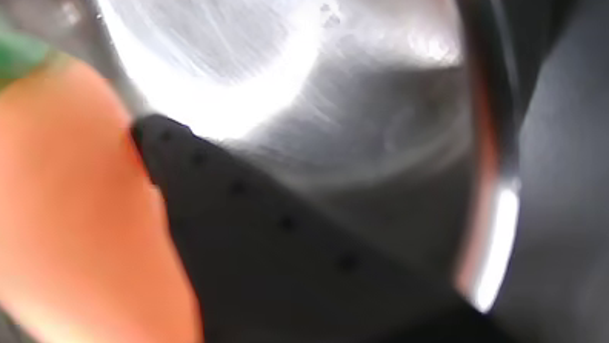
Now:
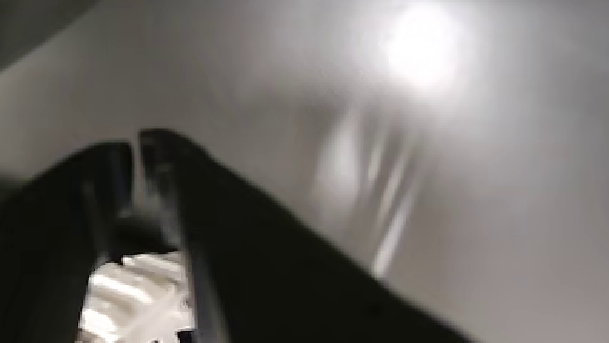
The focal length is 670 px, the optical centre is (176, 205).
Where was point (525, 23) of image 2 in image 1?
out of view
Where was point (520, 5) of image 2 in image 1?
out of view
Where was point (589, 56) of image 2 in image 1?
out of view
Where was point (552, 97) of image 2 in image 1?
out of view
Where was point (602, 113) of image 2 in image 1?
out of view
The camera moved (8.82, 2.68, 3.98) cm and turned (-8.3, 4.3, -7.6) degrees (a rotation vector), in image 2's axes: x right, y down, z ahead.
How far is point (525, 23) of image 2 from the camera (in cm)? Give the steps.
In image 1: out of view, so can't triangulate
Estimated depth ≈ 10.6 cm
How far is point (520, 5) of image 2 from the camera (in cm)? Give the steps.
In image 1: out of view, so can't triangulate
Estimated depth ≈ 10.5 cm
